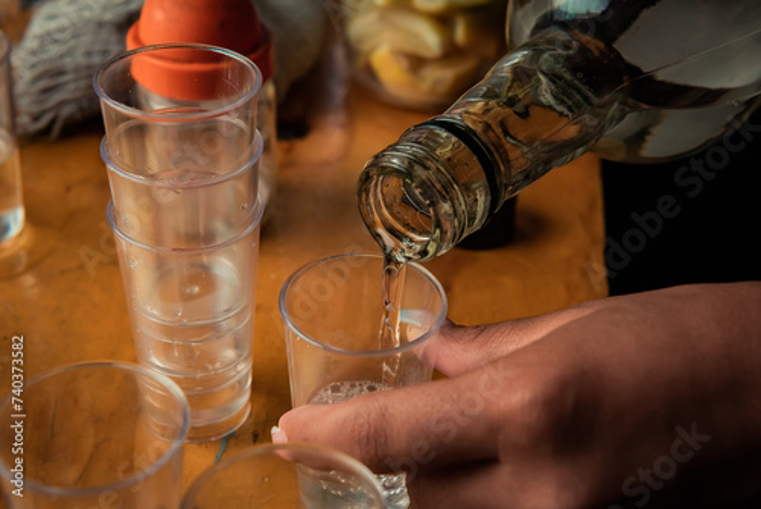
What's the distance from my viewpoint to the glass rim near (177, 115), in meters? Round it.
About 0.39m.
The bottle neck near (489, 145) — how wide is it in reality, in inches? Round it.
About 1in.
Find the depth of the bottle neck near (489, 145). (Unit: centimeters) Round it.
About 37cm.
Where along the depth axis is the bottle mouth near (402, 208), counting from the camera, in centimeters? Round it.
About 40cm.
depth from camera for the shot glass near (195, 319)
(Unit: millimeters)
About 410mm.
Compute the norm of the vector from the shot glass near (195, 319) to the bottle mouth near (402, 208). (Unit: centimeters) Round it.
About 7cm.
